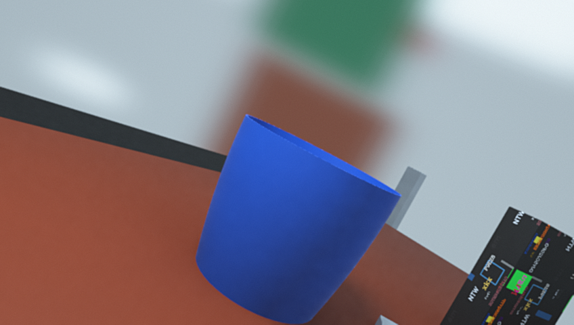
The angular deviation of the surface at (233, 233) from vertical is 9 deg.
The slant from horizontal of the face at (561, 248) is 90 deg.
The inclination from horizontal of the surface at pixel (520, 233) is 90 deg.
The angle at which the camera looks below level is 6 deg.
